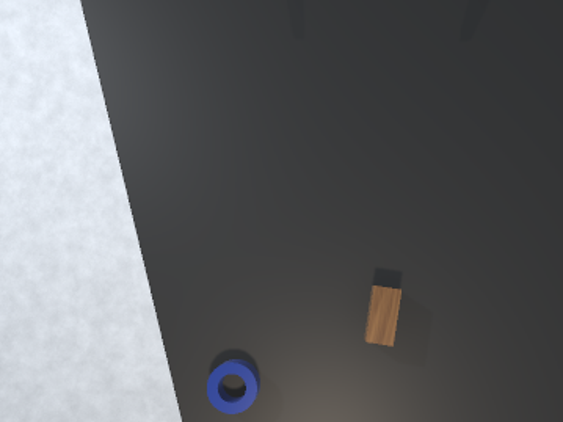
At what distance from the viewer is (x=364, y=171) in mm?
438

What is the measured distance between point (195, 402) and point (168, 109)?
1.145 feet

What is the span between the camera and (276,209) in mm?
445

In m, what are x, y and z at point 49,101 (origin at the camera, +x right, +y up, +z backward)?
(-0.850, 0.384, -1.606)

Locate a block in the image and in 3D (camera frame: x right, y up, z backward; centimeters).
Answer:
(383, 316), at (11.2, -11.5, -37.7)

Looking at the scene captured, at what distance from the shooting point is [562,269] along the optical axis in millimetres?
379

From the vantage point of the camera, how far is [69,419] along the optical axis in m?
1.35

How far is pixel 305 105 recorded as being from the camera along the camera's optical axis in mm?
465

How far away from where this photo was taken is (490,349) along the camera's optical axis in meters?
0.37

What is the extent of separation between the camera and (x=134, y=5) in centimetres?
52.3

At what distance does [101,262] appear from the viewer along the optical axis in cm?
145.1

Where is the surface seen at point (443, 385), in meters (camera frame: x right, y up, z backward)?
(0.184, -0.198, -0.374)
